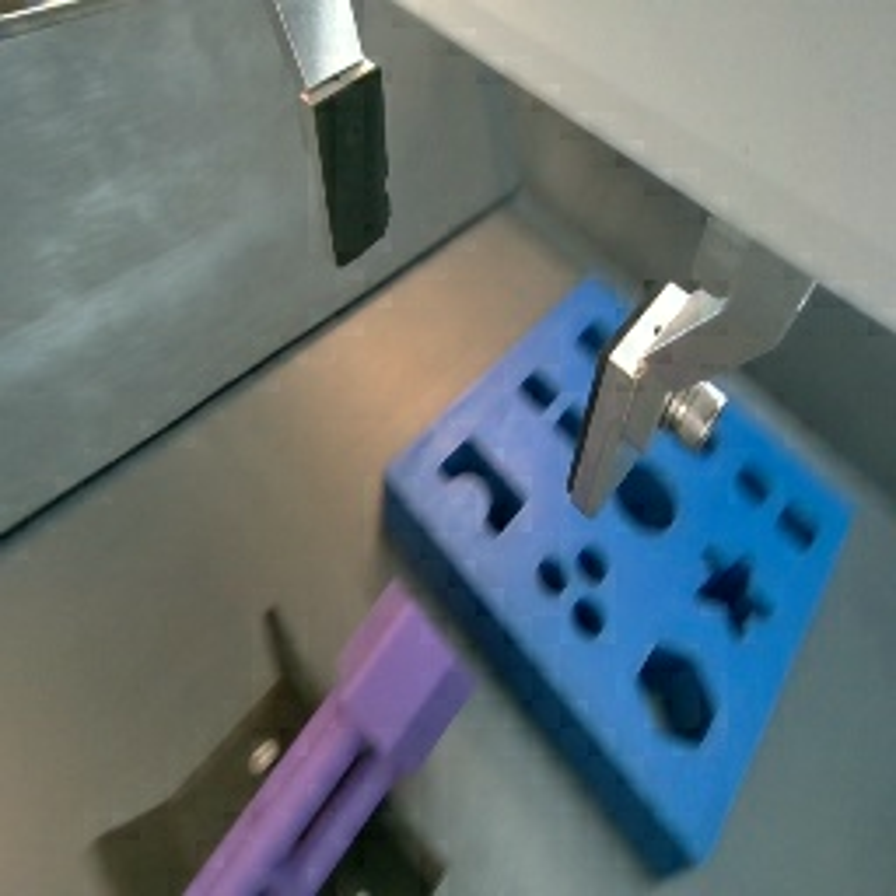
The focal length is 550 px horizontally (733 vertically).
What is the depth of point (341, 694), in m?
0.217
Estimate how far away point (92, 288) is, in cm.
36.2
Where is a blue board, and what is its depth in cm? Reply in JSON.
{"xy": [656, 638], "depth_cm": 30.9}
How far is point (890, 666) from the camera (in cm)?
37.6
